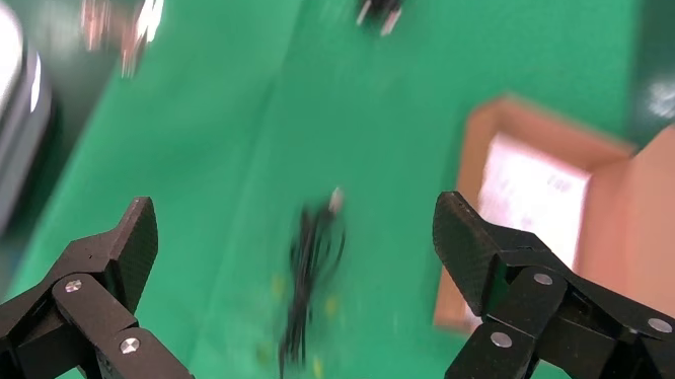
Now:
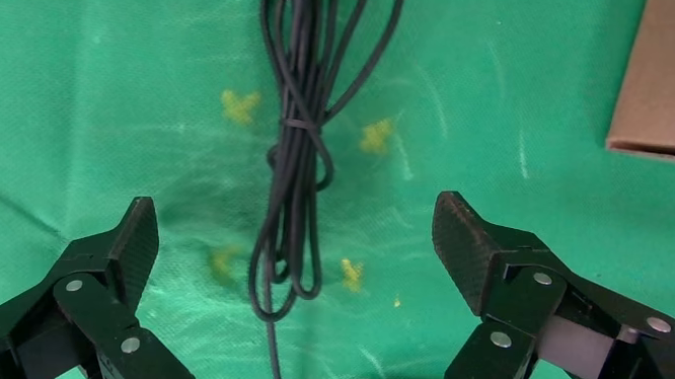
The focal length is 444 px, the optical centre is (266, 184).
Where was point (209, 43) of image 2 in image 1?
[277, 247]
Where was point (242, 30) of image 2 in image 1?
[290, 244]
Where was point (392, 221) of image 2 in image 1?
[344, 331]
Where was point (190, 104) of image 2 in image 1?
[267, 269]
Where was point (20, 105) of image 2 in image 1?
[207, 262]
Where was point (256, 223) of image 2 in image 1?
[286, 322]
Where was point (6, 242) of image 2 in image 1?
[189, 314]
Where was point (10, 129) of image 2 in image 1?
[202, 270]
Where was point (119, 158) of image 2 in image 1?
[238, 286]
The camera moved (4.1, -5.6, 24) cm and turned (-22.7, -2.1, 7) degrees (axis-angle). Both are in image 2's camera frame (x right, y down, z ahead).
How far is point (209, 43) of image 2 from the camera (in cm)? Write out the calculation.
In image 1: (277, 247)
Lens distortion: small
With the camera's turn undone = (277, 247) rotated by (22.7, 2.1, -7) degrees = (291, 66)
Shift in x = 291 - 209 = 82 px
Pixels from centre = 291 - 266 = 25 px
Depth = (focal length * move right - pixels from centre * move ahead) / shift = (444 * 4.1 - 25 * 24) / 82 = (1820.4 - 600) / 82 = 1220.4 / 82 = 14.9 cm
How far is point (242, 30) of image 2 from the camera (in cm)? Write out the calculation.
In image 1: (290, 244)
Lens distortion: small
With the camera's turn undone = (290, 244) rotated by (22.7, 2.1, -7) degrees = (304, 61)
Shift in x = 304 - 242 = 62 px
Pixels from centre = 304 - 266 = 38 px
Depth = (focal length * move right - pixels from centre * move ahead) / shift = (444 * 4.1 - 38 * 24) / 62 = (1820.4 - 912) / 62 = 908.4 / 62 = 14.7 cm
